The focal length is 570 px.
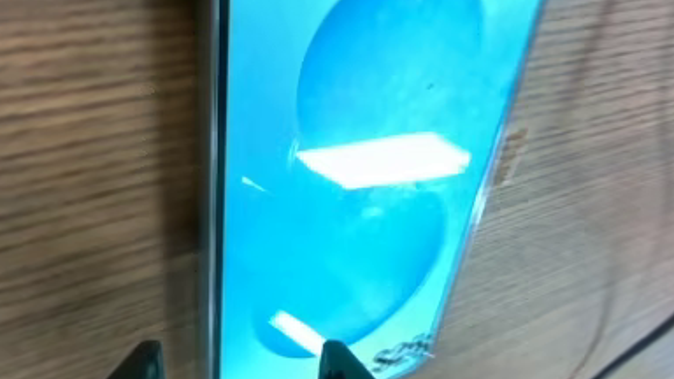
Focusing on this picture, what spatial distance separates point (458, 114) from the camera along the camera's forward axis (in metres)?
0.118

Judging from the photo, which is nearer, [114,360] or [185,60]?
[185,60]

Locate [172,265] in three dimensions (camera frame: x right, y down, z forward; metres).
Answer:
(-0.033, 0.015, 0.110)

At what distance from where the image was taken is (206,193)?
0.098 metres

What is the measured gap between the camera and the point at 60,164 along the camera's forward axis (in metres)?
0.085

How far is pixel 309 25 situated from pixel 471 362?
0.168 metres

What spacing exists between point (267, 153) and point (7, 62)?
4.2cm

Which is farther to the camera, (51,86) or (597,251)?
(597,251)

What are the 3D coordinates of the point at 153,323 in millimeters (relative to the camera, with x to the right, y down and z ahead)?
(-39, 28, 116)

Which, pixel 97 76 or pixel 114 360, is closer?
pixel 97 76

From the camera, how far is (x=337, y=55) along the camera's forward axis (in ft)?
0.300

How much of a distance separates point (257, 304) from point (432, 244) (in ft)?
0.153

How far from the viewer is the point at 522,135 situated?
0.158 metres

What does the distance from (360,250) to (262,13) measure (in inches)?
2.41

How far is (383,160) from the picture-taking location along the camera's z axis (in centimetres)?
11.3

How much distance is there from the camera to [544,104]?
0.514 feet

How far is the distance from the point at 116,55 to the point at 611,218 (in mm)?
192

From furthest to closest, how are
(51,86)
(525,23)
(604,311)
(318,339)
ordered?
(604,311), (318,339), (525,23), (51,86)

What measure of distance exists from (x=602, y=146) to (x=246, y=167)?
0.439ft

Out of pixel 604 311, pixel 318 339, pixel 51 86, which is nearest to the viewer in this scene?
pixel 51 86

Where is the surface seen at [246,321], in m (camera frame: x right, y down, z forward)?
(-0.019, 0.027, 0.117)

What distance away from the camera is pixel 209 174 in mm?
95

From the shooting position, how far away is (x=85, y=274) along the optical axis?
9.9 centimetres
